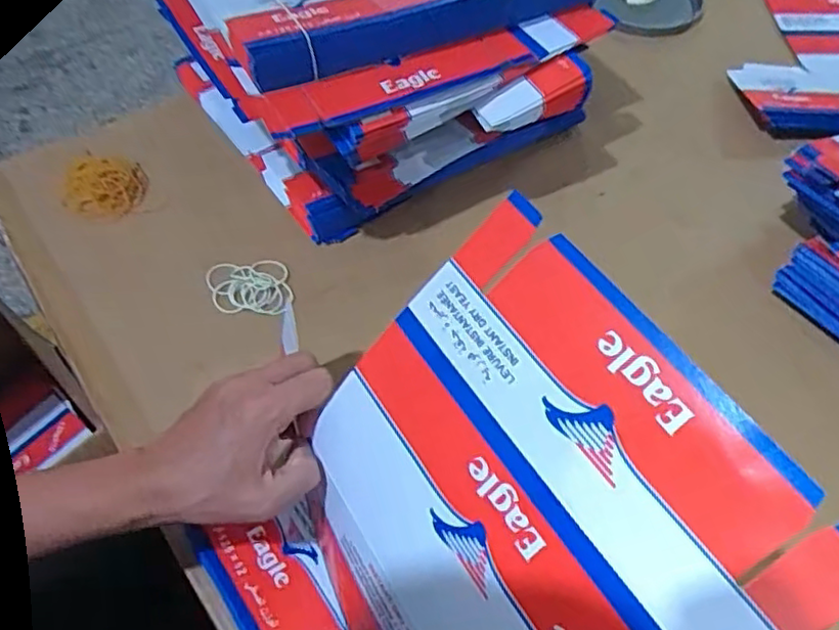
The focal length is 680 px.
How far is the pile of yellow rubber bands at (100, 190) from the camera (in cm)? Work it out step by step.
Edges: (62, 186), (148, 186)
Real span: about 8.7 cm
Span in pixels = 148 - 62 = 86 px
Depth = focal length * real span / span in pixels = 680 * 8.7 / 86 = 68.8 cm
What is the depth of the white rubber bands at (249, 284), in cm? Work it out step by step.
Edges: (209, 292), (290, 286)
Real span: about 7.5 cm
Span in pixels = sqrt((290 - 209)^2 + (292 - 286)^2) = 81 px
Depth = focal length * real span / span in pixels = 680 * 7.5 / 81 = 63.0 cm
